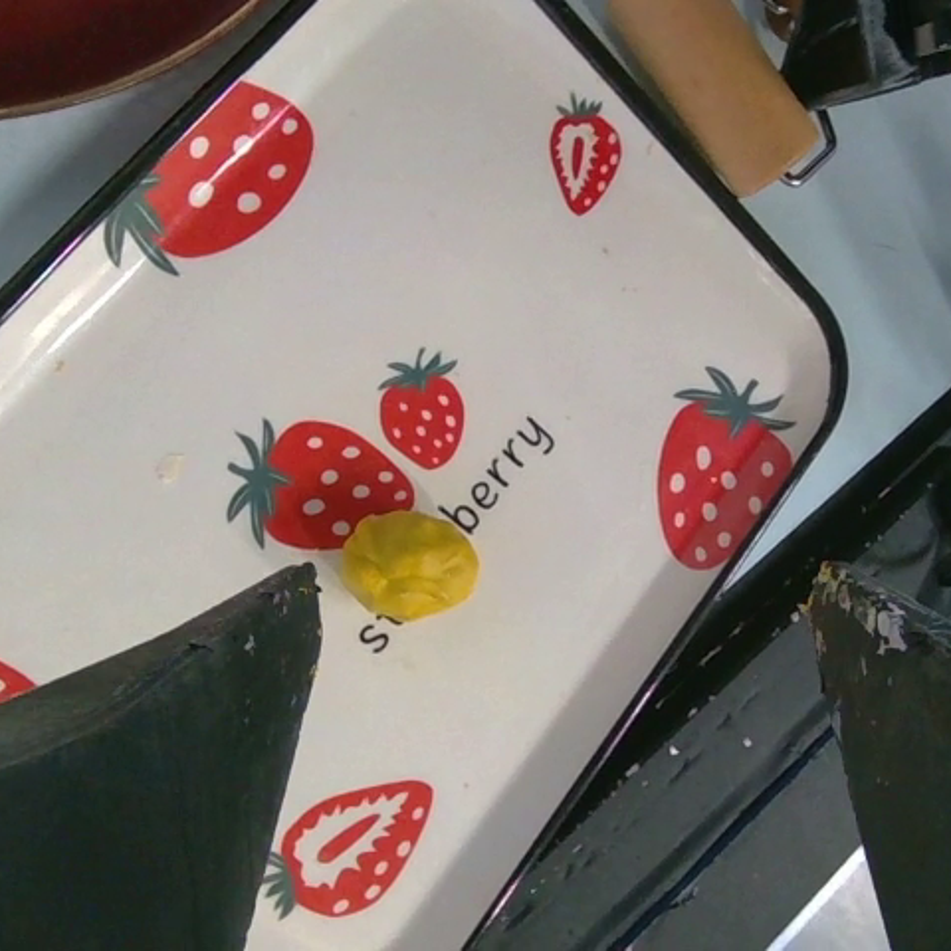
So is the white strawberry-print tray at (x=417, y=238) left of the fingers, or right of them?
(A) left
(B) right
A
I want to know how far the white strawberry-print tray at (x=417, y=238) is from the camera.
(A) 248.0 cm
(B) 31.7 cm
(C) 124.9 cm
(D) 62.9 cm
B
